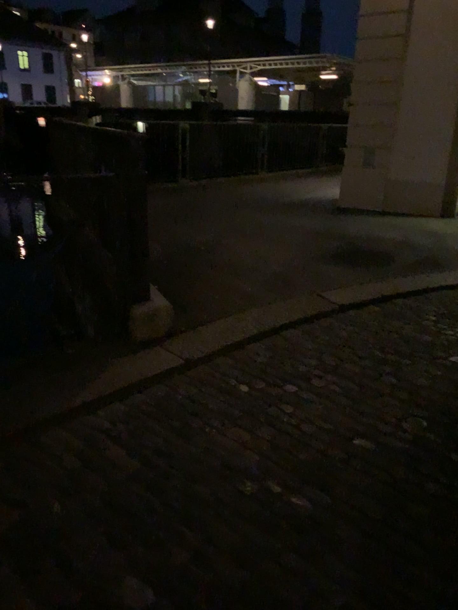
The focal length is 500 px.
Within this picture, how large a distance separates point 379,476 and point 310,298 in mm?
2063

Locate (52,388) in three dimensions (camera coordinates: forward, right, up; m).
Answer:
(2.57, -0.90, -0.46)

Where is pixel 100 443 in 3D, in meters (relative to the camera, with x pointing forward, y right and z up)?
(2.21, -0.56, -0.64)

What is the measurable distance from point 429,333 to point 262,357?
1.14 meters

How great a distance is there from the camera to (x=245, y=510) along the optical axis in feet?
5.94

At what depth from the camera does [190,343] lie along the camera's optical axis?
3.13m

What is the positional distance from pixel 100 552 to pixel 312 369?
1.59 m

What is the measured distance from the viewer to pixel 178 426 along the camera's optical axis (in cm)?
234

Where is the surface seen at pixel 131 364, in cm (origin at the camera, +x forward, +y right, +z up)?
(283, -54, -37)

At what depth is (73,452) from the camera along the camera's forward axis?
7.04 feet

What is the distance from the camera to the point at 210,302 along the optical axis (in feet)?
12.2

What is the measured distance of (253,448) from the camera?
2.17m

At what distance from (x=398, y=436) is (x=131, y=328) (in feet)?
5.39

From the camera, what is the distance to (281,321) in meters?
3.51

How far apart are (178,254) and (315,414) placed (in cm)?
266

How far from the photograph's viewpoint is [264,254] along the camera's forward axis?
16.0 ft

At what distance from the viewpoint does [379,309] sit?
3715 millimetres
